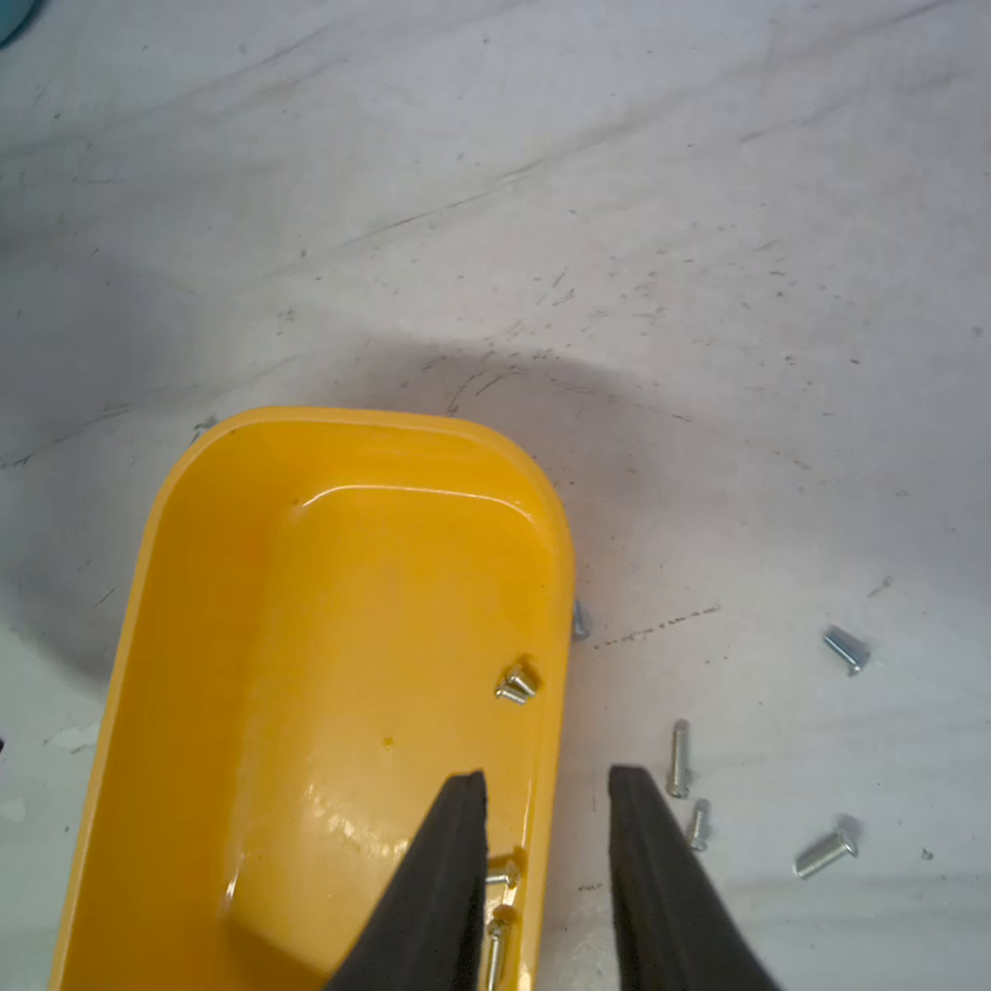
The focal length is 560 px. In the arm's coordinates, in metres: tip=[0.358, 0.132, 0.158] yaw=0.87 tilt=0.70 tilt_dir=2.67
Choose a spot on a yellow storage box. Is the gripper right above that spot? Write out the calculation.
Yellow storage box: at (319, 687)
Spot straight below the gripper: (610, 695)
Gap right in the picture ≈ -0.133 m
Gap up in the picture ≈ 0.000 m
Picture right, in the arm's axes = (cos(yaw), sin(yaw)) = (cos(0.87), sin(0.87)) = (0.645, 0.764)
Picture up, in the arm's axes = (-sin(yaw), cos(yaw)) = (-0.764, 0.645)
Move = gap right × picture right + gap up × picture up = -0.133 × (0.645, 0.764) + 0.000 × (-0.764, 0.645) = (-0.086, -0.102) m
Goal = tip + move = (0.358, 0.132) + (-0.086, -0.102) = (0.272, 0.030) m
Distance to move = √((-0.086)² + (-0.102)²) = 0.133 m
Lined up (within 0.02 m)? 0.133 ≥ 0.02, so no
